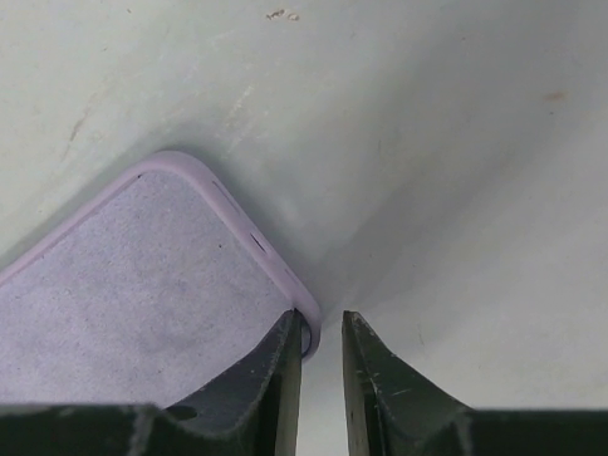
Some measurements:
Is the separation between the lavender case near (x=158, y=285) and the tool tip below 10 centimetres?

yes

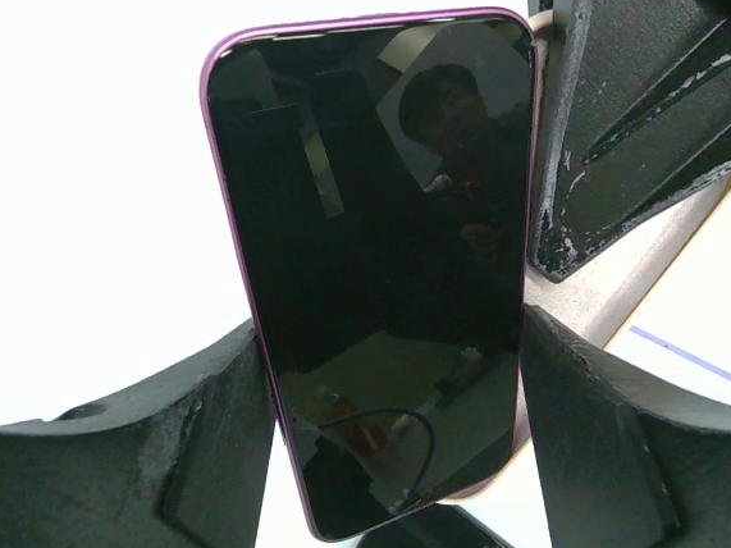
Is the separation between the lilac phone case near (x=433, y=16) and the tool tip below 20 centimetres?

yes

